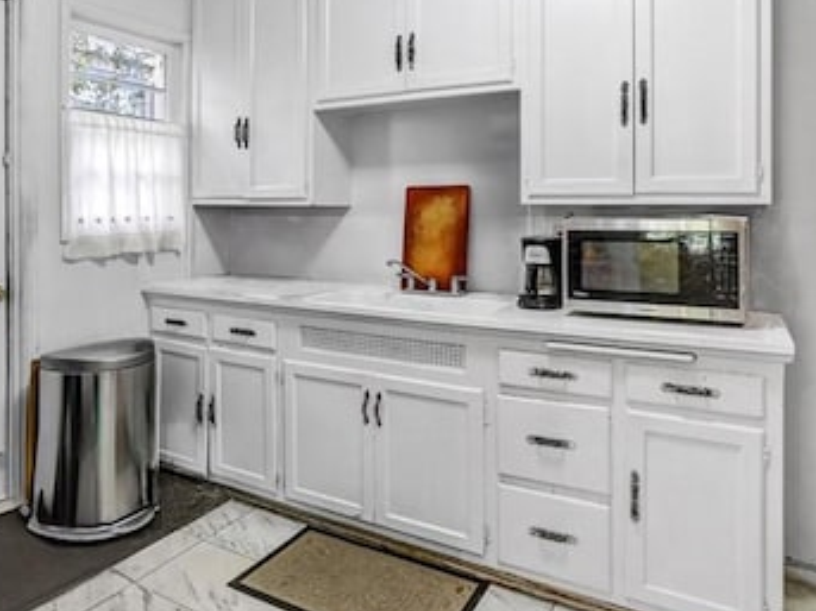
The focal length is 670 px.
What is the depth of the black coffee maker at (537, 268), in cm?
251.2
